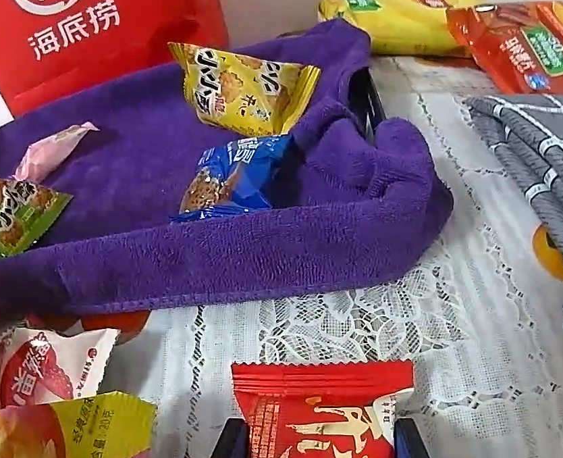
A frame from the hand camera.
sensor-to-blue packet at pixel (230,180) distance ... 19 cm.
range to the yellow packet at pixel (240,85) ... 23 cm.
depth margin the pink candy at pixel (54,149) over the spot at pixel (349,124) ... 9 cm.
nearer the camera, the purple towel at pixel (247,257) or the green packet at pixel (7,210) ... The purple towel.
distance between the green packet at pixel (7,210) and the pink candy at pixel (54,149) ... 8 cm.
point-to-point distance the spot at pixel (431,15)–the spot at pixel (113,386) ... 36 cm.
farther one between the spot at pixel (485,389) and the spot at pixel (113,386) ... The spot at pixel (113,386).
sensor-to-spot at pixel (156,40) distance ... 33 cm.
